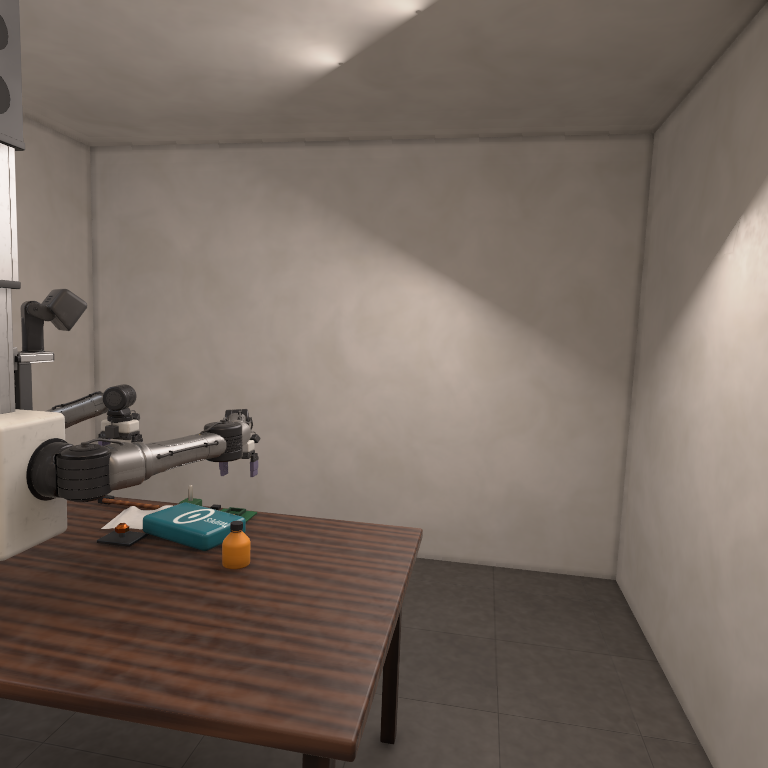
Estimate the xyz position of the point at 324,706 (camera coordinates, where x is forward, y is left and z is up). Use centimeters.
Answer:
(98.4, 10.7, -57.8)

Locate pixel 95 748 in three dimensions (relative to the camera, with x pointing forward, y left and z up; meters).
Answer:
(1.811, 0.952, -1.203)

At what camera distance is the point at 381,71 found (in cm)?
234.0

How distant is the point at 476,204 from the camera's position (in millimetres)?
3137

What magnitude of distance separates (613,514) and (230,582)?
8.055 ft

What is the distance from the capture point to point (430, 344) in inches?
128.44

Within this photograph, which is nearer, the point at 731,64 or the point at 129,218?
the point at 731,64

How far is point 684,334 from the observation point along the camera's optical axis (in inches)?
91.39

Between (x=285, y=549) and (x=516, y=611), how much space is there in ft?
5.377

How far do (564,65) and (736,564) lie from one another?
1.967 m

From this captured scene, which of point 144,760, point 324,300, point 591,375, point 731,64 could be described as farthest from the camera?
point 324,300

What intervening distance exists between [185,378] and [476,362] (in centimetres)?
187.2

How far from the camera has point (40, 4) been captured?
192.9cm

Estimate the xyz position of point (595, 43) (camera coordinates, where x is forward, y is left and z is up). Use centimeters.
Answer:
(204.9, -79.0, 127.2)

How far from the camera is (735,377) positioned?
1.830 meters

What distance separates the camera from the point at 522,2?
5.939 feet

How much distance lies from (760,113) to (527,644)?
2.258 m

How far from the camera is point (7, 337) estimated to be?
3.816ft

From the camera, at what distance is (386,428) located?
336.1 centimetres

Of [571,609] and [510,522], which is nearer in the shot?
[571,609]

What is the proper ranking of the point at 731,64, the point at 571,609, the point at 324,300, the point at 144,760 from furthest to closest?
the point at 324,300, the point at 571,609, the point at 731,64, the point at 144,760

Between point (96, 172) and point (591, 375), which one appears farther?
point (96, 172)

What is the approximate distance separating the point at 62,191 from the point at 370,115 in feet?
6.426
